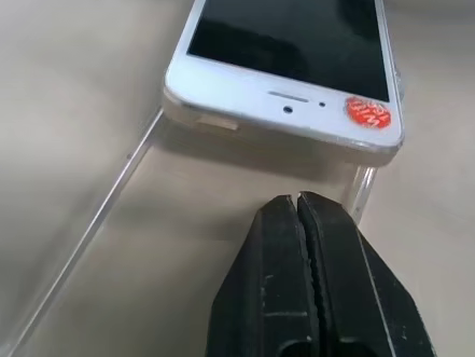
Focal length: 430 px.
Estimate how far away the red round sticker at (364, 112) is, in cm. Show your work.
Actual size ~ 1.0 cm
Opposite edges: (347, 107), (390, 120)
Apparent size = sqrt((390 - 347)**2 + (120 - 107)**2) = 45 px
Distance = focal length * actual size / apparent size = 430 * 1.0 / 45 = 9.6 cm
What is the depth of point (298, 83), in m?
0.10
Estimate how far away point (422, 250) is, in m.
0.10
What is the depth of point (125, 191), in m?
0.10
